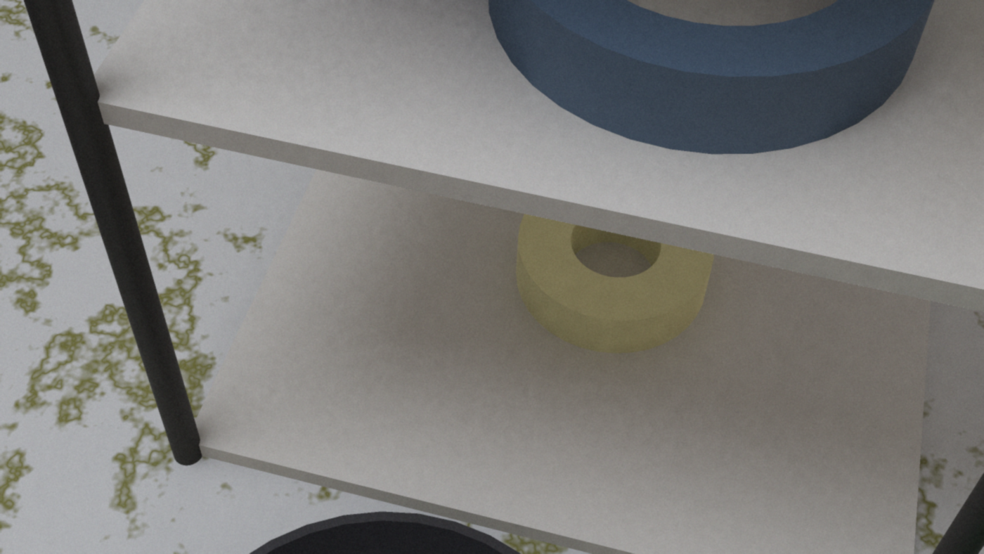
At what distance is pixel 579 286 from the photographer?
44.5cm

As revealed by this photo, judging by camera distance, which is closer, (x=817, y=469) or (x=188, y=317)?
(x=817, y=469)

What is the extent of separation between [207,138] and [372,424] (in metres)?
0.15

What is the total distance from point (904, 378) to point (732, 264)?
0.07 metres

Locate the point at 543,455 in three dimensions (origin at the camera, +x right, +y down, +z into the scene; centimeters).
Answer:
(1.7, 5.9, 42.5)

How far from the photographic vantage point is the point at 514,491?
41.6 cm

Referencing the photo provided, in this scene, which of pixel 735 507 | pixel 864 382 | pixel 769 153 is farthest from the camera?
pixel 864 382

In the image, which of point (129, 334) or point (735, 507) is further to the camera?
point (129, 334)

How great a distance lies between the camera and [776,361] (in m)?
0.45

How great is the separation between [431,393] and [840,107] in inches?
7.55

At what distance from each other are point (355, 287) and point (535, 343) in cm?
6.9

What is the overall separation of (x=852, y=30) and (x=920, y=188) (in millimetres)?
39

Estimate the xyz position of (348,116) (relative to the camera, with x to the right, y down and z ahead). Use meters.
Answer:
(-0.034, -0.038, 0.302)

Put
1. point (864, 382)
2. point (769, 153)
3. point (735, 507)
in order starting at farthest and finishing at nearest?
point (864, 382) → point (735, 507) → point (769, 153)

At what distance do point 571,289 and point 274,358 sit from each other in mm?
105

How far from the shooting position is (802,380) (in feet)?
1.46

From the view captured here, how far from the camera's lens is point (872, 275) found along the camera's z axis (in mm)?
280

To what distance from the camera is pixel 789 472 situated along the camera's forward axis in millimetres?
423

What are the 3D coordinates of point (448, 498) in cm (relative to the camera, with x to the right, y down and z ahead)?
(-1.4, 7.1, 41.4)

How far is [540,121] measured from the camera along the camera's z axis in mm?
303

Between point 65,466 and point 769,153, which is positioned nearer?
point 769,153

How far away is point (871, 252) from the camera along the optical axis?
28.0cm

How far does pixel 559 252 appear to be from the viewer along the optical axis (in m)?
0.45
